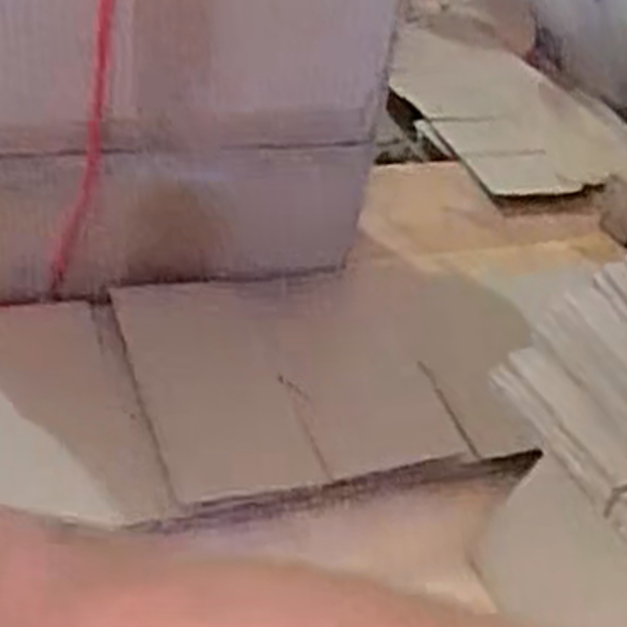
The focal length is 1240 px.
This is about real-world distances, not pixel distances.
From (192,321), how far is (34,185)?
12.8cm

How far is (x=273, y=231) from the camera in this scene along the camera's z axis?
0.776 metres

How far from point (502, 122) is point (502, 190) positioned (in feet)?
0.412

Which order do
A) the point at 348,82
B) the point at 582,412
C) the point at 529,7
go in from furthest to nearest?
1. the point at 529,7
2. the point at 348,82
3. the point at 582,412

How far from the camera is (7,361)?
732 mm

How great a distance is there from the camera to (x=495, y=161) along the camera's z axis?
1.074m

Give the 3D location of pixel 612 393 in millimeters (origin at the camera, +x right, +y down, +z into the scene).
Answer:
(132, 35, 544)

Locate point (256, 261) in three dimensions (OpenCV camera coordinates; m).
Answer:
(-0.036, -0.033, 0.785)

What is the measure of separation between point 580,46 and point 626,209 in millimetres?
397

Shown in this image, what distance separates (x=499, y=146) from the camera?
3.537ft

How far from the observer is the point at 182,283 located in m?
0.770

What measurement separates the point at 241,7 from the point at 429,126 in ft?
1.350

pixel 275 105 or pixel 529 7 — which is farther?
pixel 529 7

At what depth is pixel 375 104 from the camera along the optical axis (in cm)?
74.3

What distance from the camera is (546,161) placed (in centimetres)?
104.4

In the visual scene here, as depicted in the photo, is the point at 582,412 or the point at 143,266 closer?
the point at 582,412

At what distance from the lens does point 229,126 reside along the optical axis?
742 mm

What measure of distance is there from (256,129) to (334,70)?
0.194ft

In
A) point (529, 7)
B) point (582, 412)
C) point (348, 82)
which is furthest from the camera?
point (529, 7)

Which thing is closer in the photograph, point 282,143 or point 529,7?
point 282,143

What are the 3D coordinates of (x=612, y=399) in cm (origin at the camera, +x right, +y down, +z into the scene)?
(13.1, 3.8, 54.3)

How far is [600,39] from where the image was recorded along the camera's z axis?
124.2 centimetres

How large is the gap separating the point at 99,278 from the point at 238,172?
10.8cm
